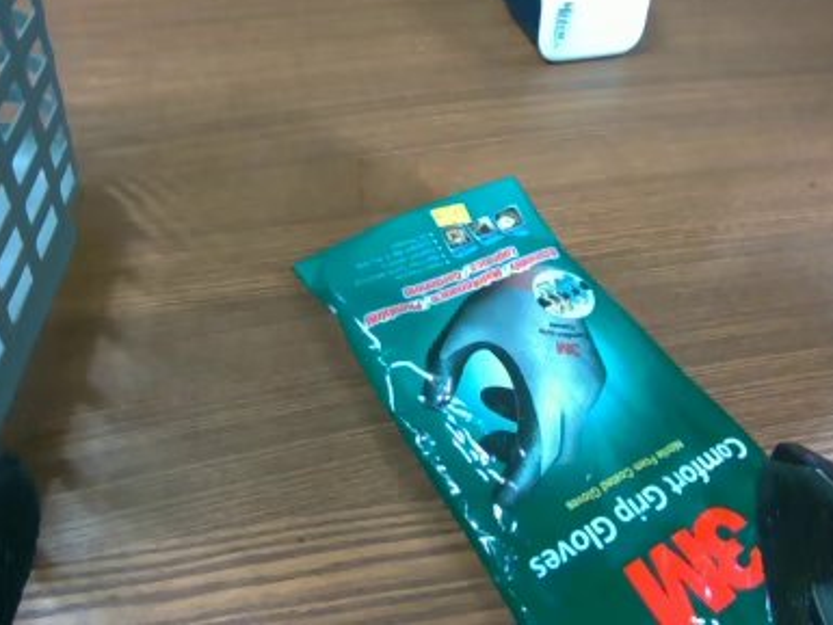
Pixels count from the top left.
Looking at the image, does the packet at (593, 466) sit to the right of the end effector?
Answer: Yes
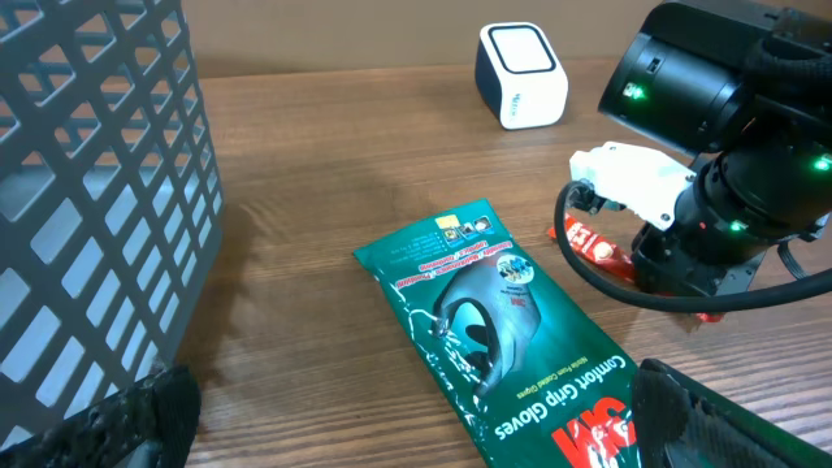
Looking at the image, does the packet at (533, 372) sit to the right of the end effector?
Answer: Yes
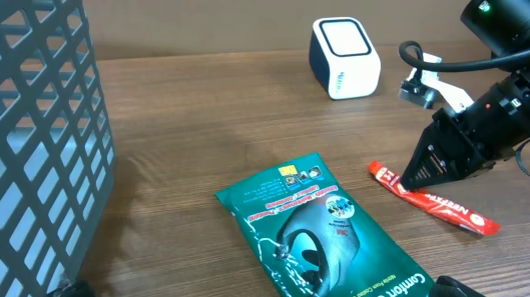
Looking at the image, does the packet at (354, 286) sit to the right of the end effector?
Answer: Yes
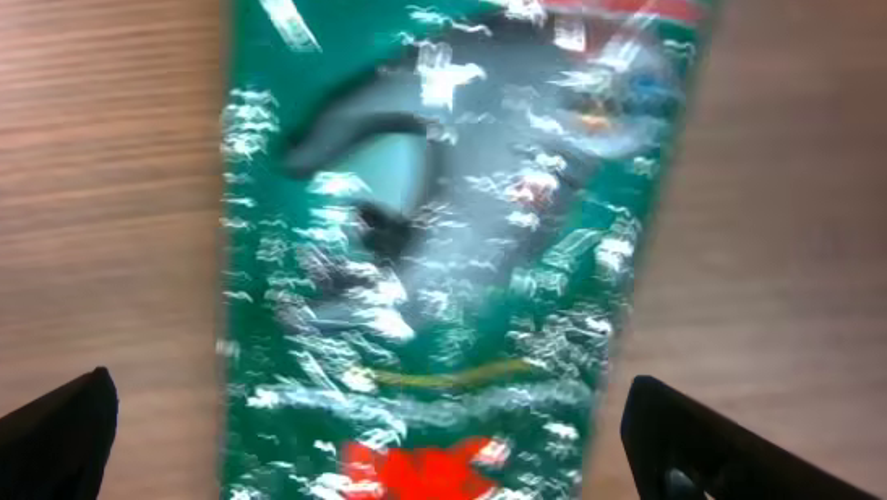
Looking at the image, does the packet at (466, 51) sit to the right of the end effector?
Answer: Yes
